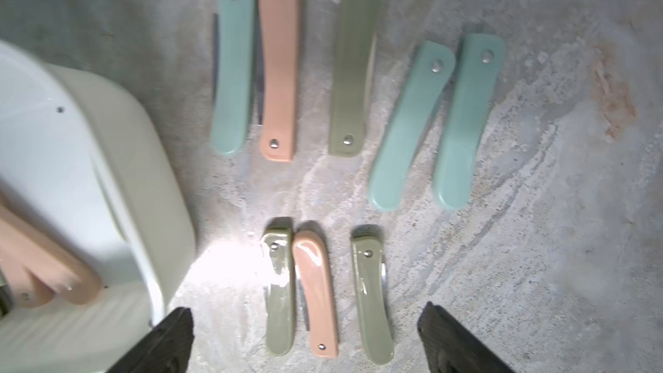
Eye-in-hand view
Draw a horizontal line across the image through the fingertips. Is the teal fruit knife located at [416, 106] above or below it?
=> above
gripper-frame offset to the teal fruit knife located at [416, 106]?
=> 6.7 centimeters right; 5.3 centimeters up; 9.1 centimeters forward
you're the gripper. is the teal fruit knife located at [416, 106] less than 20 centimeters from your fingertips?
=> yes
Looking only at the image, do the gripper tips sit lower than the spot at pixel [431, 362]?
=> no
